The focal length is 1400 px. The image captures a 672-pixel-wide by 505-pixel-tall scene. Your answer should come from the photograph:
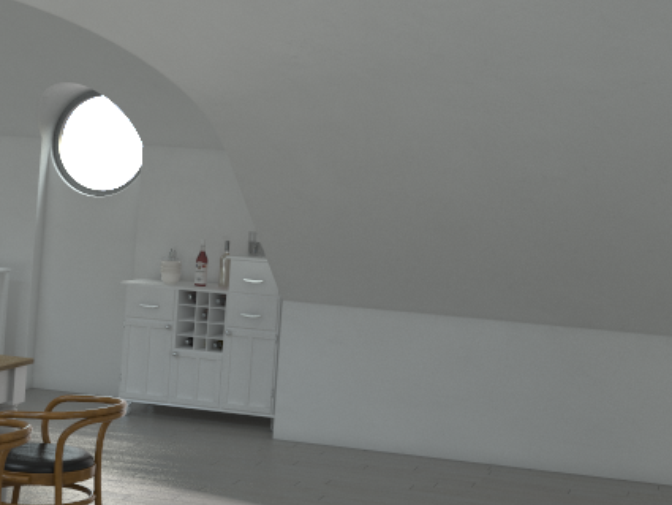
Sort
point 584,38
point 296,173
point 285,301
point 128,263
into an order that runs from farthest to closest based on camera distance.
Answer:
point 128,263, point 285,301, point 296,173, point 584,38

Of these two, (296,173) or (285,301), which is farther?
(285,301)

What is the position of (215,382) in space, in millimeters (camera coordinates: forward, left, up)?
(9614, 812, -875)

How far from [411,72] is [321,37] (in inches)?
19.3

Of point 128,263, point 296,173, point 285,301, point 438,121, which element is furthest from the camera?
point 128,263

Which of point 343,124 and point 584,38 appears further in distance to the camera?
point 343,124

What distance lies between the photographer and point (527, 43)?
667 centimetres

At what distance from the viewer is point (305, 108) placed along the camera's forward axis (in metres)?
7.48

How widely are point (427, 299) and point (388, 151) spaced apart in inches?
59.5

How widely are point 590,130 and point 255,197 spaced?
85.0 inches

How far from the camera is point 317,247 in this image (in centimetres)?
862

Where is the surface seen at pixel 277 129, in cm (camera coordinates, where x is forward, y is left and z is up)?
(769, 32, 68)

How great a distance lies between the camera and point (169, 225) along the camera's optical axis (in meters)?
10.2

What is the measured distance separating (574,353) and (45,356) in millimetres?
4137

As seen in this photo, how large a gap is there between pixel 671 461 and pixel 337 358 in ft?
7.21

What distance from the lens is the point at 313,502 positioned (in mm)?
7598

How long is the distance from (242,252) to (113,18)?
10.3ft

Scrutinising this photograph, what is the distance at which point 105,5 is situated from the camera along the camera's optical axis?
23.4ft

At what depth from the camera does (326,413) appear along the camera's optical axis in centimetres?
920

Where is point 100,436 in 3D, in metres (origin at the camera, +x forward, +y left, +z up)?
(6.19, 1.02, -0.79)

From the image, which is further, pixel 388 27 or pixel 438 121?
pixel 438 121

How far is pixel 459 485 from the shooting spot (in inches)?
325

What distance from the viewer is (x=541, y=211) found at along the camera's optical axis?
779cm
